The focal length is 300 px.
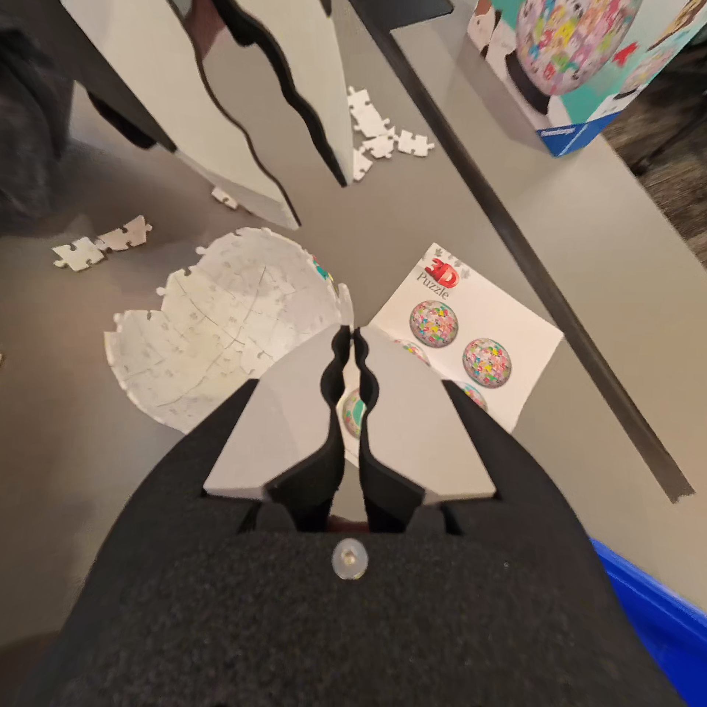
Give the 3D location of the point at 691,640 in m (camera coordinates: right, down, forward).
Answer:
(0.210, 0.178, 0.184)

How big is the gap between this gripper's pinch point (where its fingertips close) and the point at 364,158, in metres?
0.245

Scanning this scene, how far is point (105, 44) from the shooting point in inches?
3.63

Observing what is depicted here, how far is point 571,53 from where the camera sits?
0.271 meters

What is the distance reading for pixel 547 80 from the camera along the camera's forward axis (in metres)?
0.297

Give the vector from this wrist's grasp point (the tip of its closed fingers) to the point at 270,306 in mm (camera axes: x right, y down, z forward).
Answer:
(-59, -23, 71)

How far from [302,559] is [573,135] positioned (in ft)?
1.388

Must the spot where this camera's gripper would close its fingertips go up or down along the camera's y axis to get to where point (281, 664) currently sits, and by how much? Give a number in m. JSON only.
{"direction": "down", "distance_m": 0.051}

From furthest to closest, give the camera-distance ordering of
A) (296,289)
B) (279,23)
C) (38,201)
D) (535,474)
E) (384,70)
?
(384,70)
(38,201)
(296,289)
(279,23)
(535,474)

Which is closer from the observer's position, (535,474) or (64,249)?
(535,474)

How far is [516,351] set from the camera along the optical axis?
0.888 ft

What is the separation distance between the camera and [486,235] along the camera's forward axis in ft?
0.969

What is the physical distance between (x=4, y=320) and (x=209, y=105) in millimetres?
275

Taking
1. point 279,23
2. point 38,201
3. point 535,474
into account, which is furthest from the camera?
point 38,201

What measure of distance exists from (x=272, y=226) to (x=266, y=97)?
15.2cm

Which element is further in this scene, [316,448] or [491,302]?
[491,302]

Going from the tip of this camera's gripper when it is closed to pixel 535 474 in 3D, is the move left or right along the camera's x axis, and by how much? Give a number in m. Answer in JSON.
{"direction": "right", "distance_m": 0.042}

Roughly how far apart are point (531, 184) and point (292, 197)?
0.249 m

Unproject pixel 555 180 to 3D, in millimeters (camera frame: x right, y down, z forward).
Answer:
(216, -184, 316)

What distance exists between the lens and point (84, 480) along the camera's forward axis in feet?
0.728

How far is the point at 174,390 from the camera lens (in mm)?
175

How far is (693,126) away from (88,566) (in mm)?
1951

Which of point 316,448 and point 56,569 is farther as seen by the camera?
point 56,569

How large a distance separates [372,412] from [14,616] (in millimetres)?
309

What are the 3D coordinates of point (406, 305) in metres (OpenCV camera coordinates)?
(0.049, -0.044, 0.273)

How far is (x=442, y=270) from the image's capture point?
0.930 feet

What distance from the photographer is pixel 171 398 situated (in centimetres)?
17.0
